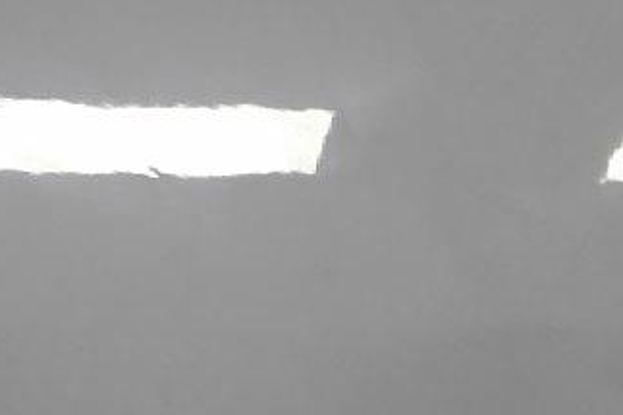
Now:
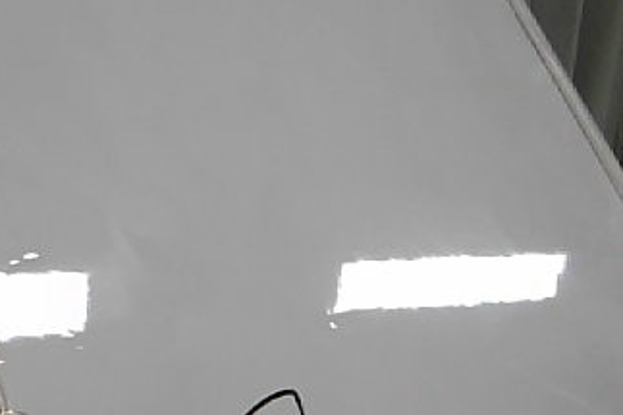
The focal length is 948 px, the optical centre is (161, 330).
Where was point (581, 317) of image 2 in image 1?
out of view
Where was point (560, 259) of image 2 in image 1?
out of view
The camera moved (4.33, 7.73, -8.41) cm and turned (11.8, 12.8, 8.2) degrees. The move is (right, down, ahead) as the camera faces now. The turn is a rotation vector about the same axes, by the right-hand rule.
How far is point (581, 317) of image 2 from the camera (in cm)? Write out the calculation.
Match in image 1: out of view, so can't triangulate
Depth by eye ≈ 57.4 cm
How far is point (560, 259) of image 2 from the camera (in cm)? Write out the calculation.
Match in image 1: out of view, so can't triangulate
Depth by eye ≈ 59.2 cm
